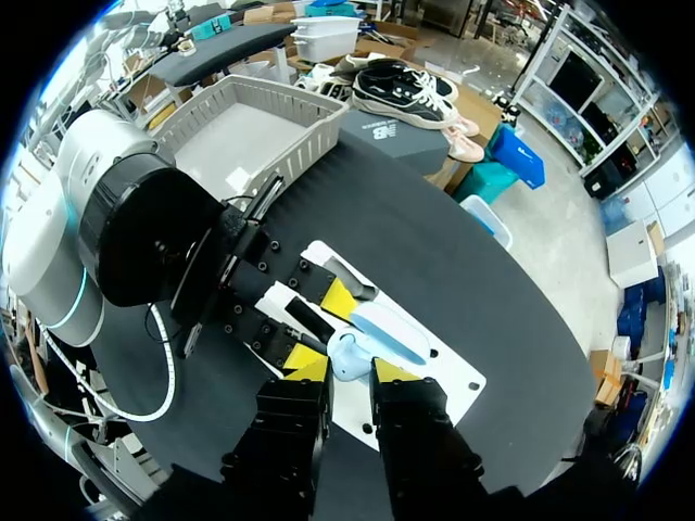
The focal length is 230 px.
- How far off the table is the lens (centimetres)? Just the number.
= 27.6
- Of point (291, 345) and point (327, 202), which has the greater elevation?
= point (291, 345)
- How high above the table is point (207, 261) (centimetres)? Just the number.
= 16.8
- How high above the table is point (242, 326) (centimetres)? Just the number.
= 14.8
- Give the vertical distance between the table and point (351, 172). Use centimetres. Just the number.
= 0.0
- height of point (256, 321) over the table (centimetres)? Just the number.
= 14.8
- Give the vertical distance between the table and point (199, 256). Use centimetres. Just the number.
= 16.9
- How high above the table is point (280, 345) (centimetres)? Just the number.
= 14.7
